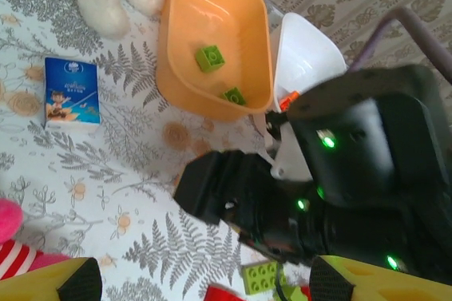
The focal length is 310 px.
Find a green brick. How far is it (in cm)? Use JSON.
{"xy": [209, 58], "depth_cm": 44.3}
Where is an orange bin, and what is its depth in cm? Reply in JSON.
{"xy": [213, 8], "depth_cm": 51.1}
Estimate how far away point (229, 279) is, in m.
0.379
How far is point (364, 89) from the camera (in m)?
0.154
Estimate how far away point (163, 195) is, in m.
0.369
